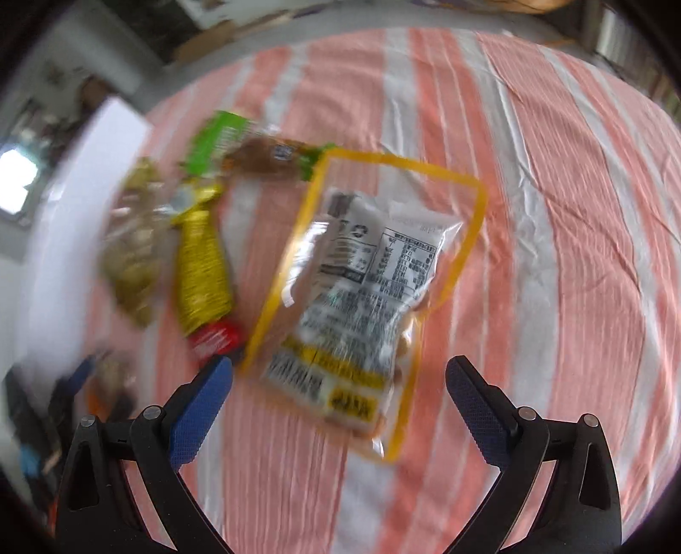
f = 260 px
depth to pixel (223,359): 0.10 m
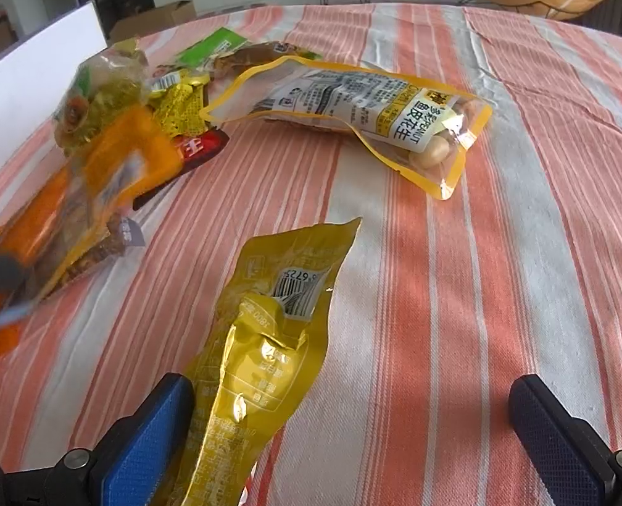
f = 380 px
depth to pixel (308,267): 0.12 m
